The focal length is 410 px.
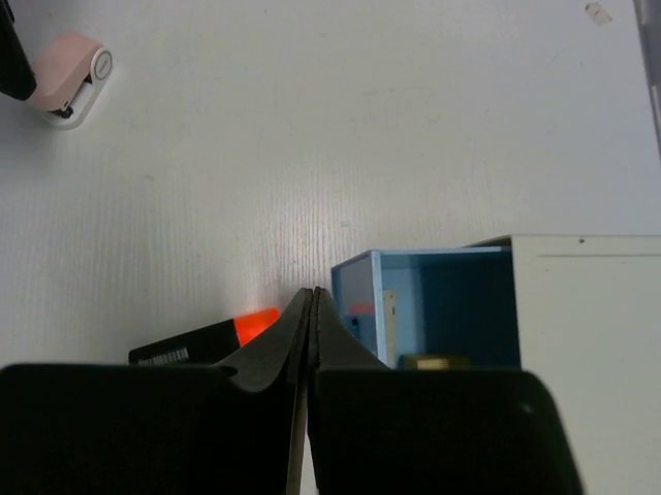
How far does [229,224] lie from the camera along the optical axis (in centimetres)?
30.8

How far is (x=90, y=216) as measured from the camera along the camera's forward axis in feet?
0.939

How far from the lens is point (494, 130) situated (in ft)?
1.231

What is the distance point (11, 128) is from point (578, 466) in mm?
392

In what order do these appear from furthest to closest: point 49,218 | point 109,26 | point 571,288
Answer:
point 109,26
point 49,218
point 571,288

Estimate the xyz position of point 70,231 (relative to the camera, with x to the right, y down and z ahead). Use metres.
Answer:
(-0.183, -0.016, 0.282)

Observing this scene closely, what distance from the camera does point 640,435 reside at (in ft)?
0.582

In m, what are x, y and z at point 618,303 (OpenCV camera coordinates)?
(0.133, 0.023, 0.184)

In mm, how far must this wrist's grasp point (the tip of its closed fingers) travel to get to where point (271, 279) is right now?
165

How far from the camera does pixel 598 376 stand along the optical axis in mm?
177

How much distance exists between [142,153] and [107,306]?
115 mm

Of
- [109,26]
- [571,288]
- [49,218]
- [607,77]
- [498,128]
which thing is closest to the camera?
[571,288]

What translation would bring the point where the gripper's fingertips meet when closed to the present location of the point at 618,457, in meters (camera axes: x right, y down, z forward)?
(0.131, 0.072, 0.024)

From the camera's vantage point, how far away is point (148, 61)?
311 millimetres

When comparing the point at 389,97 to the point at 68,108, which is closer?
the point at 68,108

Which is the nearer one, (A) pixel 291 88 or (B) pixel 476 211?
(A) pixel 291 88

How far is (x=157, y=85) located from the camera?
310 millimetres

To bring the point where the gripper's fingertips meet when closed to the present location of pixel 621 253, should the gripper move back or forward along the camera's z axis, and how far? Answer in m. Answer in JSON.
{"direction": "forward", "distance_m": 0.039}

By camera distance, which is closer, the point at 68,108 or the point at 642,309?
the point at 642,309

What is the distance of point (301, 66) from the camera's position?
33.9 cm

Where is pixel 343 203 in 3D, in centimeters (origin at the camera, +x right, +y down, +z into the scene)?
(1.0, -4.1, 33.1)

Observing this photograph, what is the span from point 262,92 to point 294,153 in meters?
0.057

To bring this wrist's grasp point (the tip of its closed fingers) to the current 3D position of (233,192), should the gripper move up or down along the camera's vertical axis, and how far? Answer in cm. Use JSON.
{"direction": "up", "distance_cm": 6.4}

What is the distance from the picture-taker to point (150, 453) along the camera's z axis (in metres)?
0.030

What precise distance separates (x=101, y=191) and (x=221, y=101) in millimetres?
113

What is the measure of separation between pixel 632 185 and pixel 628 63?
13.8 centimetres

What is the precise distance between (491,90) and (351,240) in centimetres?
20.5
